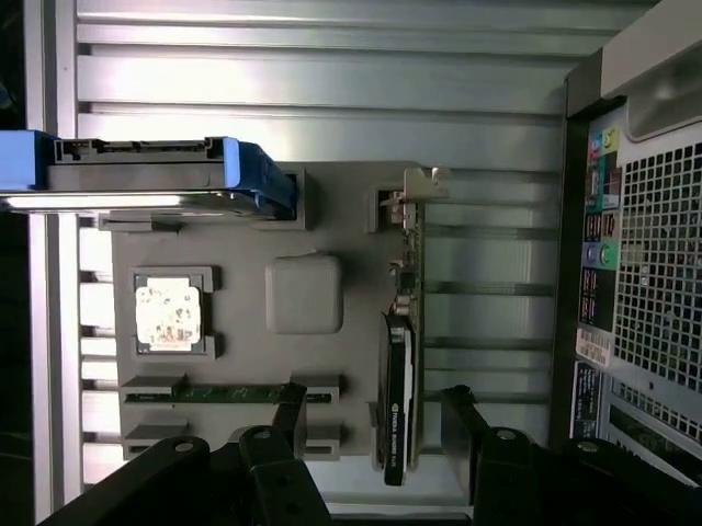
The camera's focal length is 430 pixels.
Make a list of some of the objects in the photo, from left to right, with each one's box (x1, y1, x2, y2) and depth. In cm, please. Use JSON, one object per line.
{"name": "gray plastic board", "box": [112, 162, 411, 455], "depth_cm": 30.6}
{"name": "green RAM stick", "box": [125, 385, 331, 404], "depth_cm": 29.0}

